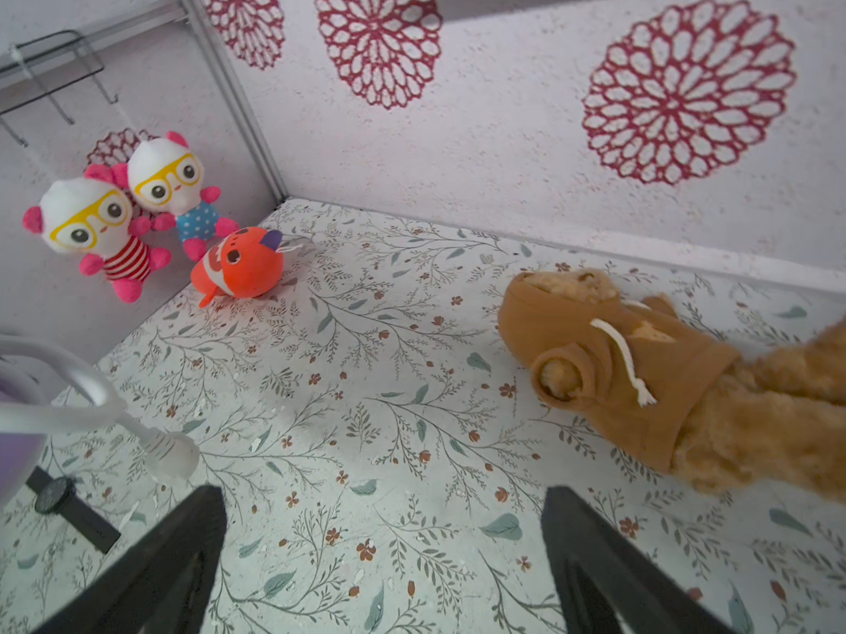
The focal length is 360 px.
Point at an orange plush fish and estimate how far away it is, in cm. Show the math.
Location: (241, 266)
Edges: (231, 233), (245, 298)
Apparent span = sqrt((245 - 231)^2 + (298 - 233)^2) = 66 px
Real span: about 9.8 cm
Depth = focal length * real span / apparent span = 360 * 9.8 / 66 = 53.5 cm
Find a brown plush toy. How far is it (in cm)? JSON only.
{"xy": [801, 415], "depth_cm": 22.1}
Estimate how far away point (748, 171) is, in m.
0.376
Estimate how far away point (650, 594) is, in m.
0.061
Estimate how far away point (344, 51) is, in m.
0.552
